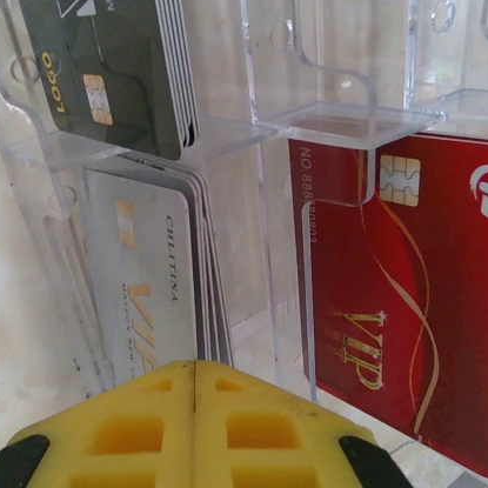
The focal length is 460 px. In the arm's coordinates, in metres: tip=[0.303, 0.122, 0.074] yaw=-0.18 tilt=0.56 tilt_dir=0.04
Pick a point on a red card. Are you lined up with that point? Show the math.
Red card: pixel (432, 273)
Spot straight below the gripper: (155, 340)
Gap right in the picture ≈ 0.052 m
Gap up in the picture ≈ 0.018 m
Picture right, in the arm's axes = (cos(yaw), sin(yaw)) = (cos(-0.18), sin(-0.18)) = (0.984, -0.179)
Picture up, in the arm's axes = (-sin(yaw), cos(yaw)) = (0.179, 0.984)
Move = gap right · picture right + gap up · picture up = 0.052 · (0.984, -0.179) + 0.018 · (0.179, 0.984) = (0.054, 0.008) m
Target = tip + move = (0.303, 0.122) + (0.054, 0.008) = (0.357, 0.130) m
Distance to move = √(0.054² + 0.008²) = 0.055 m
Lined up (within 0.02 m)? 0.055 ≥ 0.02, so no
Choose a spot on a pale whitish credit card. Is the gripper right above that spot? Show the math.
Pale whitish credit card: pixel (139, 229)
Spot straight below the gripper: (155, 340)
Gap right in the picture ≈ -0.002 m
Gap up in the picture ≈ 0.028 m
Picture right, in the arm's axes = (cos(yaw), sin(yaw)) = (cos(-0.18), sin(-0.18)) = (0.984, -0.179)
Picture up, in the arm's axes = (-sin(yaw), cos(yaw)) = (0.179, 0.984)
Move = gap right · picture right + gap up · picture up = -0.002 · (0.984, -0.179) + 0.028 · (0.179, 0.984) = (0.003, 0.028) m
Target = tip + move = (0.303, 0.122) + (0.003, 0.028) = (0.306, 0.150) m
Distance to move = √(0.003² + 0.028²) = 0.028 m
Lined up (within 0.02 m)? 0.028 ≥ 0.02, so no
